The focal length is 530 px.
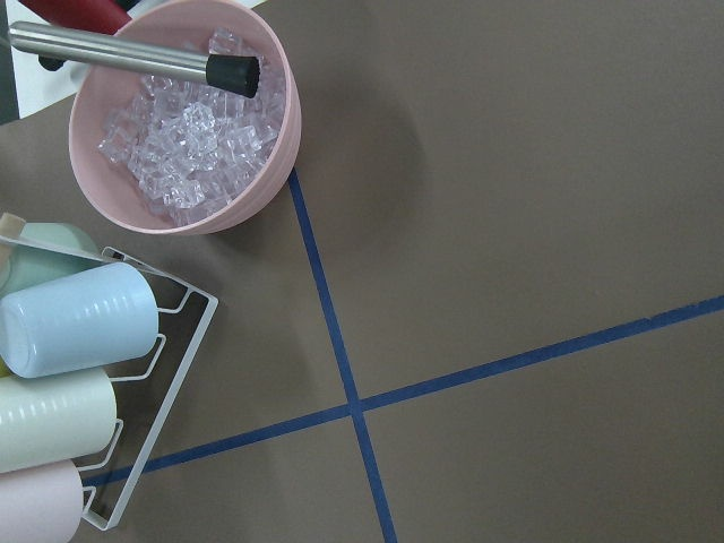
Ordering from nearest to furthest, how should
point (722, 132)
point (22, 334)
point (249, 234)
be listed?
point (22, 334), point (722, 132), point (249, 234)

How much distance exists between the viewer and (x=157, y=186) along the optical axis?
437 mm

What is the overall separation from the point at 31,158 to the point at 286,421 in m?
0.40

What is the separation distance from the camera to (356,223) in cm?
45.5

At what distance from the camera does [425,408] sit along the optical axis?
1.366 ft

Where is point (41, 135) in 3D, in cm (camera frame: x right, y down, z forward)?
(-34.3, -14.9, 56.0)

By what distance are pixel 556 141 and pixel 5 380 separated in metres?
0.44

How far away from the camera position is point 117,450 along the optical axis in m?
0.48

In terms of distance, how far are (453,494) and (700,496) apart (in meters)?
0.17

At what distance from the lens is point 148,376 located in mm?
480

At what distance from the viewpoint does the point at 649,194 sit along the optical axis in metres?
0.40

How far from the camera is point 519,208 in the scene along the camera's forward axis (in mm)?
421

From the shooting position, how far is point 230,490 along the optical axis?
447 mm

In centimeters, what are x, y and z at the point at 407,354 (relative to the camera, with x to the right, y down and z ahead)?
(3.7, 6.5, 42.7)

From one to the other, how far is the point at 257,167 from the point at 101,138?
0.479 feet

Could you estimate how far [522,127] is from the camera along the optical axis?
43.0cm

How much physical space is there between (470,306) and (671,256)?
151 millimetres

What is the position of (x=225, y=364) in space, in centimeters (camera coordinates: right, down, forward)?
(-12.1, 8.0, 46.6)

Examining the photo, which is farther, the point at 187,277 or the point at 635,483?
the point at 187,277

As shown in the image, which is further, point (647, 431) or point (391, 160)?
point (391, 160)

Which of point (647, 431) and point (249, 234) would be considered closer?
point (647, 431)

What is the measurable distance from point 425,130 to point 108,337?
0.976 feet

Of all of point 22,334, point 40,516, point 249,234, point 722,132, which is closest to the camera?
point 22,334
